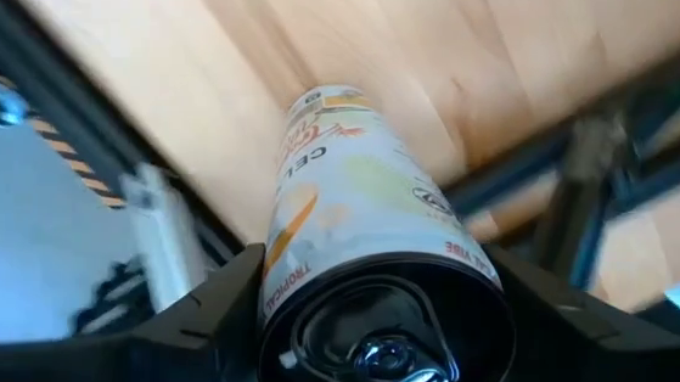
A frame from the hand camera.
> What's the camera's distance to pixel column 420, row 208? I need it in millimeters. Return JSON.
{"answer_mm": 90}
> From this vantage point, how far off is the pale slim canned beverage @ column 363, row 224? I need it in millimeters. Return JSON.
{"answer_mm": 83}
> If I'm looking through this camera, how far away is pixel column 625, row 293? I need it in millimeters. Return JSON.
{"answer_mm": 293}
